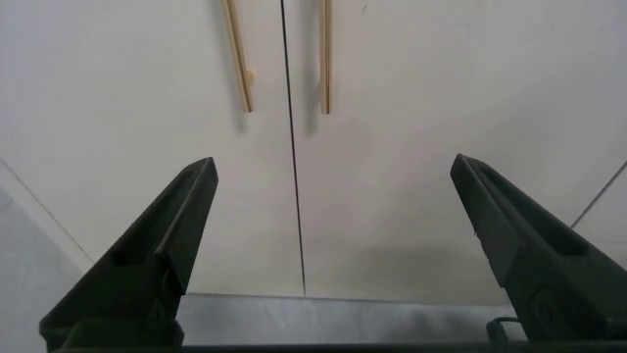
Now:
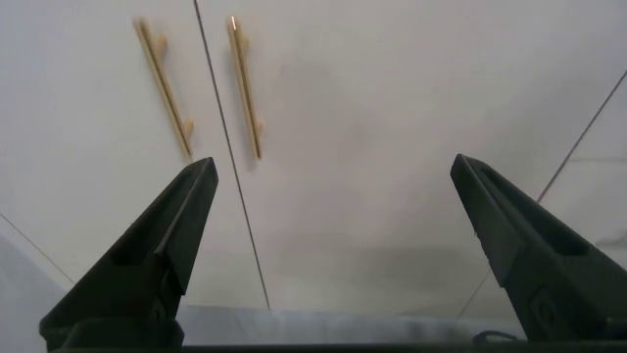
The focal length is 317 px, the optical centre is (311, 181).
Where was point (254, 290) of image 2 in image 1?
[292, 279]
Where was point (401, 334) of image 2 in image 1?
[434, 322]
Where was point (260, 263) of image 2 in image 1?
[305, 250]
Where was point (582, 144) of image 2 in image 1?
out of view
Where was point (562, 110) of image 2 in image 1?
out of view
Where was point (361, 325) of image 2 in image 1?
[394, 313]
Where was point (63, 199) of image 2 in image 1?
[114, 184]
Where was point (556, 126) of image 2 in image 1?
out of view
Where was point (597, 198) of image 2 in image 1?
out of view
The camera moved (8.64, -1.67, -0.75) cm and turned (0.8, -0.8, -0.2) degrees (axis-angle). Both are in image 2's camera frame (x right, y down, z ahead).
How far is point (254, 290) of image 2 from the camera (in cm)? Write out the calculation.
In image 1: (292, 279)
Lens distortion: small
Without the rotation = (292, 279) rotated by (-0.8, 0.8, 0.2) degrees = (296, 284)
Parallax in x = 296 − 254 = 42 px
Pixels from centre = 296 − 311 = -15 px
Depth = (focal length × move right − pixels from centre × move ahead) ÷ parallax = (317 × 8.64 − (-15) × (-0.75)) ÷ 42 = (2738.88 − 11.25) ÷ 42 = 2727.63 ÷ 42 = 64.9 cm
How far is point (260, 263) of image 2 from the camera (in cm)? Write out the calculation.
In image 1: (305, 250)
Lens distortion: small
Without the rotation = (305, 250) rotated by (-0.8, 0.8, 0.2) degrees = (309, 255)
Parallax in x = 309 − 260 = 49 px
Pixels from centre = 309 − 311 = -2 px
Depth = (focal length × move right − pixels from centre × move ahead) ÷ parallax = (317 × 8.64 − (-2) × (-0.75)) ÷ 49 = (2738.88 − 1.5) ÷ 49 = 2737.38 ÷ 49 = 55.9 cm
